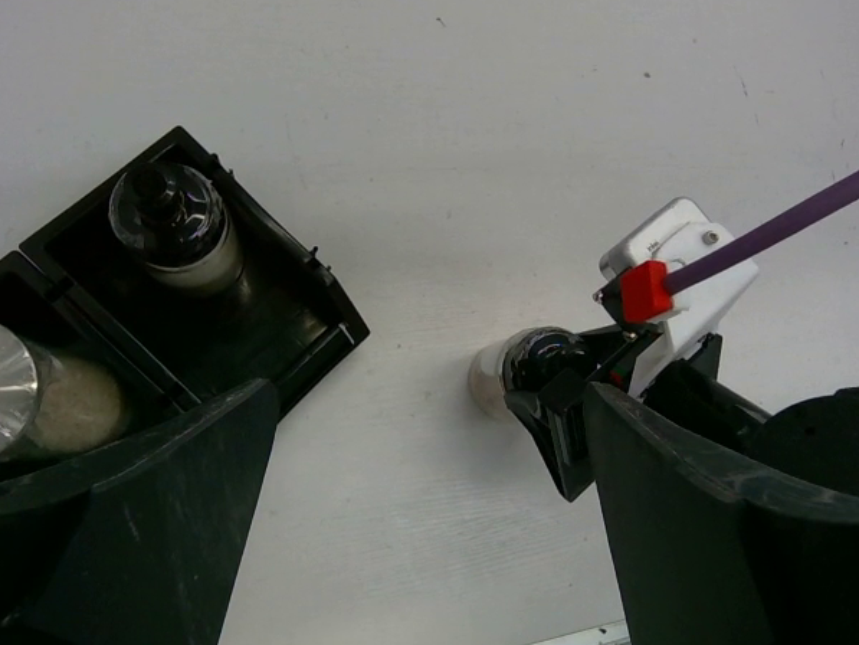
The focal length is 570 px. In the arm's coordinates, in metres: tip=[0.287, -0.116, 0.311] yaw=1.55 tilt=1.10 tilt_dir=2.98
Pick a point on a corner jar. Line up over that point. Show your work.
Corner jar: at (171, 216)
Spot straight below the gripper: (339, 425)
Gap right in the image: about -0.103 m
Gap up in the image: about 0.106 m
Image right, in the arm's axes = (cos(yaw), sin(yaw)) = (cos(1.55), sin(1.55)) = (0.021, 1.000)
Image up, in the arm's axes = (-sin(yaw), cos(yaw)) = (-1.000, 0.021)
Move = gap right * image right + gap up * image up = -0.103 * (0.021, 1.000) + 0.106 * (-1.000, 0.021) = (-0.108, -0.101) m
New position = tip + move = (0.287, -0.116) + (-0.108, -0.101) = (0.179, -0.217) m
Distance to move = sqrt((-0.108)^2 + (-0.101)^2) = 0.148 m
Lined up before moving (within 0.02 m)? 0.148 >= 0.02, so no
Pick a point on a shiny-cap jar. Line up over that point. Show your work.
Shiny-cap jar: at (35, 389)
Spot straight below the gripper: (339, 425)
Gap right in the image: about -0.147 m
Gap up in the image: about 0.010 m
Image right, in the arm's axes = (cos(yaw), sin(yaw)) = (cos(1.55), sin(1.55)) = (0.021, 1.000)
Image up, in the arm's axes = (-sin(yaw), cos(yaw)) = (-1.000, 0.021)
Move = gap right * image right + gap up * image up = -0.147 * (0.021, 1.000) + 0.010 * (-1.000, 0.021) = (-0.013, -0.147) m
New position = tip + move = (0.287, -0.116) + (-0.013, -0.147) = (0.274, -0.263) m
Distance to move = sqrt((-0.013)^2 + (-0.147)^2) = 0.148 m
Lined up before moving (within 0.02 m)? 0.148 >= 0.02, so no
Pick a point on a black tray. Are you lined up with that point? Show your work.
Black tray: at (308, 317)
Spot straight below the gripper: (339, 425)
Gap right in the image: about -0.027 m
Gap up in the image: about 0.079 m
Image right, in the arm's axes = (cos(yaw), sin(yaw)) = (cos(1.55), sin(1.55)) = (0.021, 1.000)
Image up, in the arm's axes = (-sin(yaw), cos(yaw)) = (-1.000, 0.021)
Move = gap right * image right + gap up * image up = -0.027 * (0.021, 1.000) + 0.079 * (-1.000, 0.021) = (-0.080, -0.025) m
New position = tip + move = (0.287, -0.116) + (-0.080, -0.025) = (0.207, -0.141) m
Distance to move = sqrt((-0.080)^2 + (-0.025)^2) = 0.084 m
Lined up (within 0.02 m)? 0.084 >= 0.02, so no
